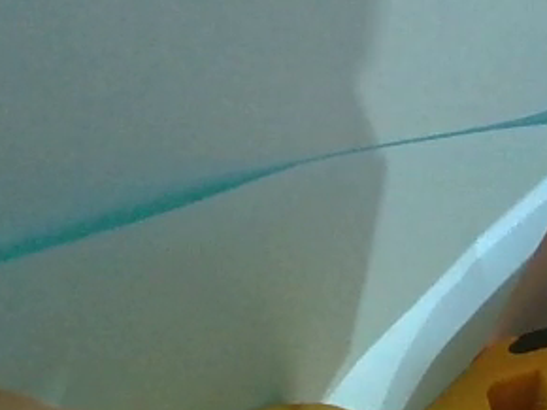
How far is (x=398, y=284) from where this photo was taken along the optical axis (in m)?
0.101

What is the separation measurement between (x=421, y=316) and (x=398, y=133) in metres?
0.034

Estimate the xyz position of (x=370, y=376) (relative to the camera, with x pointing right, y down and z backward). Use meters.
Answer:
(0.014, 0.024, -0.107)

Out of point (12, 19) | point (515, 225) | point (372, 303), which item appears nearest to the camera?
point (12, 19)

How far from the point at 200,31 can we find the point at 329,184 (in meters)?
0.027

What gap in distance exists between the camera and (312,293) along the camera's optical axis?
8.7 cm

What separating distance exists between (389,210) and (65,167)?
0.046 meters

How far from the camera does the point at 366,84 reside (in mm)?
79

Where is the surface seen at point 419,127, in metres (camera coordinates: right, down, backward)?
(0.018, -0.010, -0.090)

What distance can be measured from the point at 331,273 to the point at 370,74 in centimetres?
2.4

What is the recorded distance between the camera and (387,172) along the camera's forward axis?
0.289 feet

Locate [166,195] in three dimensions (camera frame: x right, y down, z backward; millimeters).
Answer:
(-9, -1, -65)

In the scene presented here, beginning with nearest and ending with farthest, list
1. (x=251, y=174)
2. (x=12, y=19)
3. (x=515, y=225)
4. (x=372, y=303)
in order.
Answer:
(x=12, y=19), (x=251, y=174), (x=372, y=303), (x=515, y=225)

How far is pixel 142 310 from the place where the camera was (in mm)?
68

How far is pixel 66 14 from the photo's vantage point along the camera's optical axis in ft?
0.168

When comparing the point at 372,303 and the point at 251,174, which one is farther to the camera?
the point at 372,303

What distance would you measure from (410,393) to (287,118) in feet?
0.207

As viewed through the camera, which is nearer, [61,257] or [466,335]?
[61,257]

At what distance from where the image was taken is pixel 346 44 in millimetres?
74

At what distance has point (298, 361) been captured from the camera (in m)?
0.091

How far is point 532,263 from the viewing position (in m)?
0.135

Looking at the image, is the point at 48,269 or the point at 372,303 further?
the point at 372,303
